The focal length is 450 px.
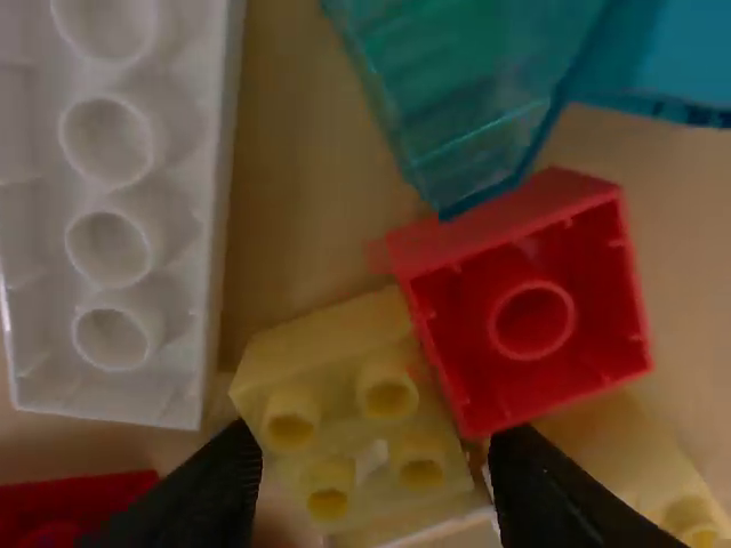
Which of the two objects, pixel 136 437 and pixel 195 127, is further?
pixel 136 437

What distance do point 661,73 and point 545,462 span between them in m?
0.056

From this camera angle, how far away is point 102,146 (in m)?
0.066

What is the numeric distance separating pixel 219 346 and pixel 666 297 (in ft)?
0.307

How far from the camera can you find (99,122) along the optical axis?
0.212 feet

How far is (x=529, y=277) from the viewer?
6.5cm

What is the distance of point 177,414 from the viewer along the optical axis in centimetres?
8.1

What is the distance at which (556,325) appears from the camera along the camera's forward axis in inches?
2.72

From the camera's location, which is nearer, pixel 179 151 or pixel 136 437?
pixel 179 151

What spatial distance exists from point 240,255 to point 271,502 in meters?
0.063

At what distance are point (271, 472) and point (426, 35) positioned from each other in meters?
0.095

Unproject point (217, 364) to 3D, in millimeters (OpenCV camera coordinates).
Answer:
(-33, 18, 93)

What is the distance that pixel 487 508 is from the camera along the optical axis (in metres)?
0.091

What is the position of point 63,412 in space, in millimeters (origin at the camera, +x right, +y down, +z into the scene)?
(-55, 24, 78)

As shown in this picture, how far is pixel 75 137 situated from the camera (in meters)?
0.065

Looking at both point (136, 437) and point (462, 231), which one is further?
point (136, 437)

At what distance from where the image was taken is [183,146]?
6.6 centimetres

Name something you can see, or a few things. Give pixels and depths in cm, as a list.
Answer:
- hollow red plastic block (533, 321): 7.1 cm
